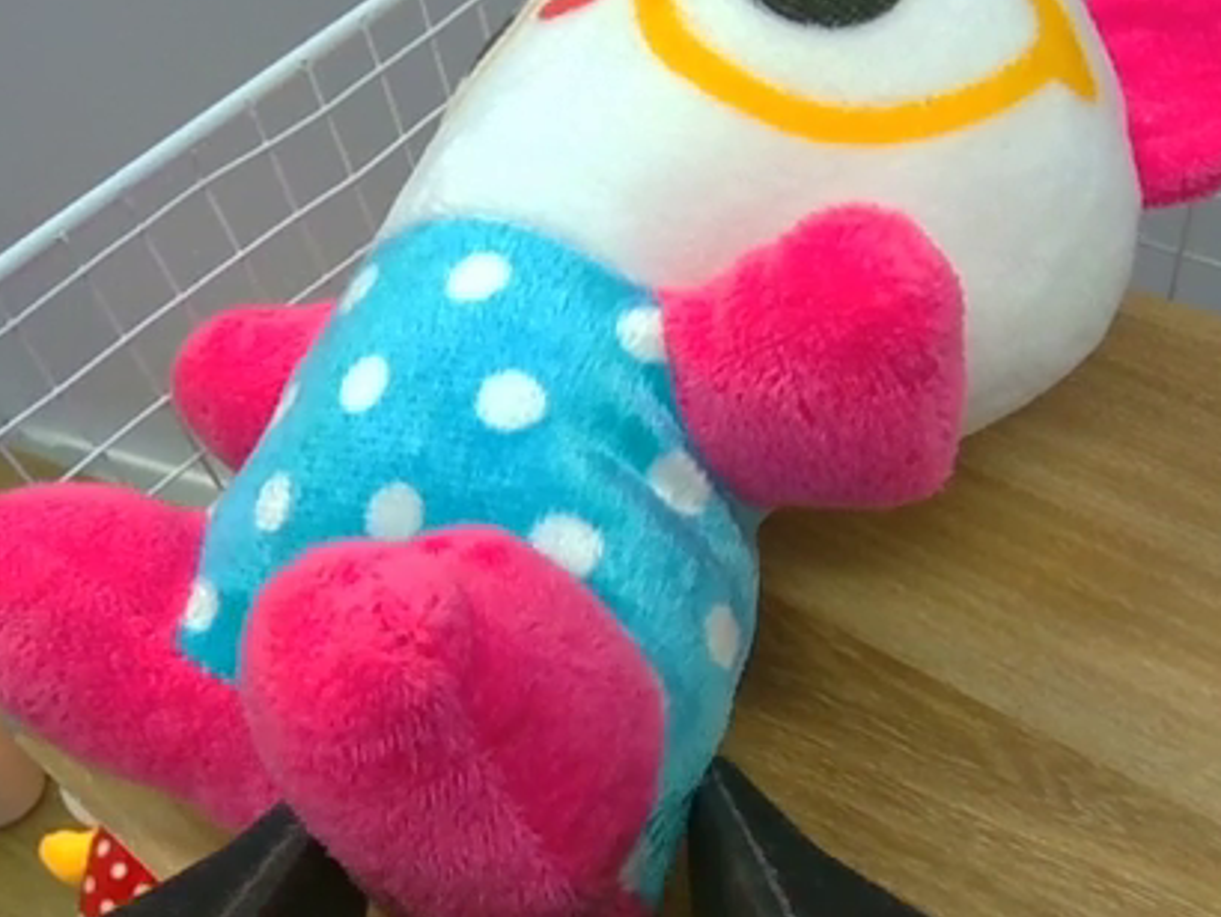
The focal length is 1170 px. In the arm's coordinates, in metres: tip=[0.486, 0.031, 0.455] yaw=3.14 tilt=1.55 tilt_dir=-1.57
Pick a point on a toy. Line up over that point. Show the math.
Toy: at (600, 412)
Spot straight below the gripper: (529, 780)
Gap right in the picture: about 0.017 m
Gap up in the picture: about 0.015 m
Picture right, in the arm's axes = (cos(yaw), sin(yaw)) = (cos(3.14), sin(3.14)) = (-1.000, 0.002)
Picture up, in the arm's axes = (-sin(yaw), cos(yaw)) = (-0.002, -1.000)
Move = gap right * picture right + gap up * picture up = 0.017 * (-1.000, 0.002) + 0.015 * (-0.002, -1.000) = (-0.017, -0.015) m
Target = tip + move = (0.486, 0.031) + (-0.017, -0.015) = (0.469, 0.016) m
Distance to move = sqrt((-0.017)^2 + (-0.015)^2) = 0.023 m
Lined up before the move (within 0.02 m)? 0.023 >= 0.02, so no
